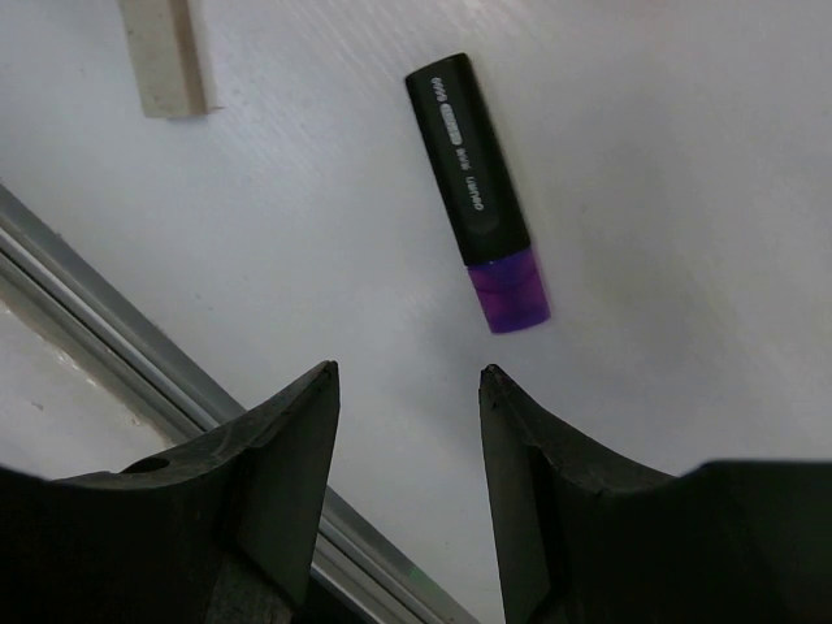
To line the gripper up with the purple-black marker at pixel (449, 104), it needs to move 0.5 inches right.
